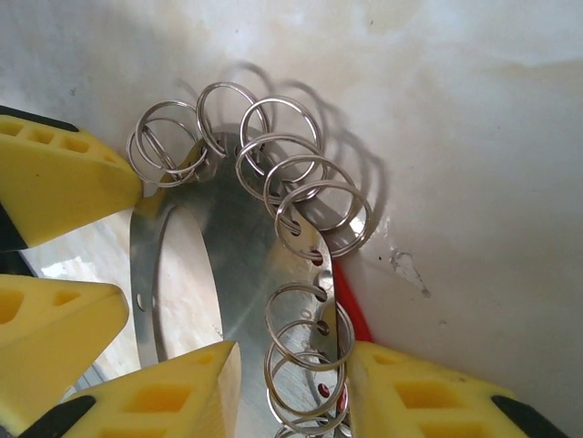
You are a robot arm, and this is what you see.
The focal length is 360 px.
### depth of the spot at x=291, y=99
0.092 m

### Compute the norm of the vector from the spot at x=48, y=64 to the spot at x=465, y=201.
0.213 m

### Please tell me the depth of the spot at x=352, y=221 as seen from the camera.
0.090 m

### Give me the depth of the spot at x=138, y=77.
0.136 m

